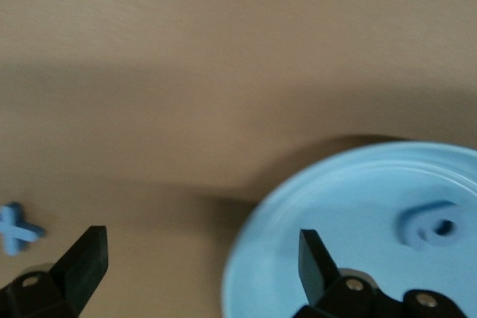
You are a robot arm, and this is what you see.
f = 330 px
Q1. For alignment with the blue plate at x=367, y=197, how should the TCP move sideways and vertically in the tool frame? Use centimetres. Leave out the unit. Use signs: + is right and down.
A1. (9.4, -1.5)

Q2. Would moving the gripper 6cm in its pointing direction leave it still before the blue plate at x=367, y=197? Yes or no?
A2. no

